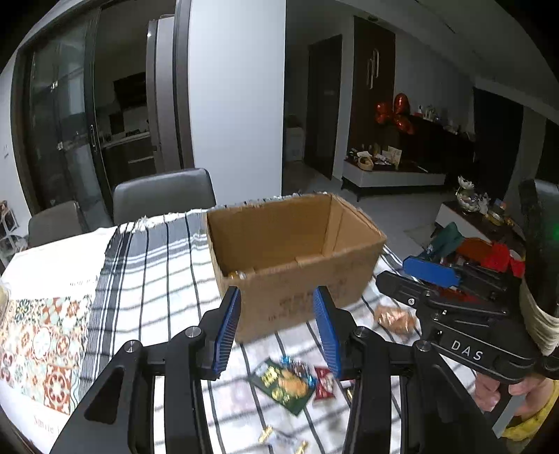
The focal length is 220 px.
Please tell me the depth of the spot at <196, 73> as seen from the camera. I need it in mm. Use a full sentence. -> The depth of the spot at <196, 73> is 916 mm.
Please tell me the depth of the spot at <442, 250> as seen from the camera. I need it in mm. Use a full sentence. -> The depth of the spot at <442, 250> is 472 mm.
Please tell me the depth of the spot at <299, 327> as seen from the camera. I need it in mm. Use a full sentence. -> The depth of the spot at <299, 327> is 327 mm.
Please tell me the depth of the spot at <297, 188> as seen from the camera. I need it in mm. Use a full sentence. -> The depth of the spot at <297, 188> is 2574 mm.
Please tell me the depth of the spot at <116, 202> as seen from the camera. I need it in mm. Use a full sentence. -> The depth of the spot at <116, 202> is 581 mm.
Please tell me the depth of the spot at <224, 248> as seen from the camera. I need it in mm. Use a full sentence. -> The depth of the spot at <224, 248> is 361 mm.
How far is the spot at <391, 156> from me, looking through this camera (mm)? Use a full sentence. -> Looking through the camera, the spot at <391, 156> is about 2272 mm away.
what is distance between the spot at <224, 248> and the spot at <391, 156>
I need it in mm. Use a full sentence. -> distance from the spot at <224, 248> to the spot at <391, 156> is roughly 2649 mm
